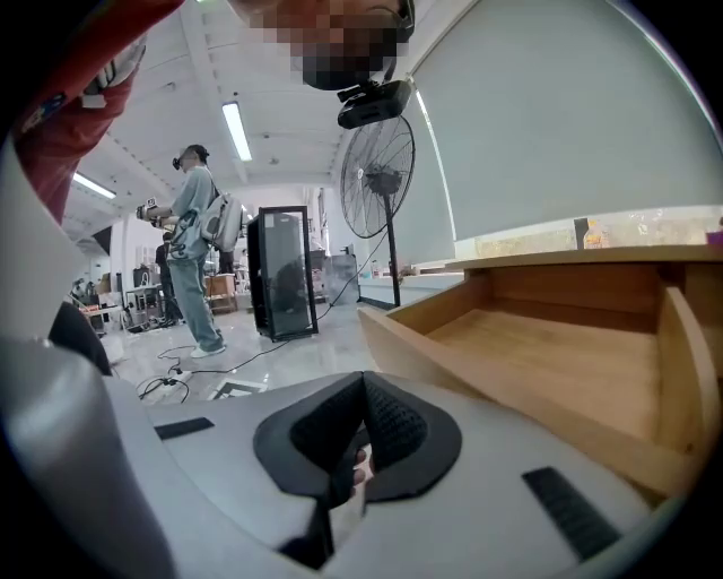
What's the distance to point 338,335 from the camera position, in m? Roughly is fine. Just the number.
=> 1.3
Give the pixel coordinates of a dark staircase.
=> Can't see any dark staircase.
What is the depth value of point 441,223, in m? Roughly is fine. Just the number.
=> 1.3
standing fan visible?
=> Yes.
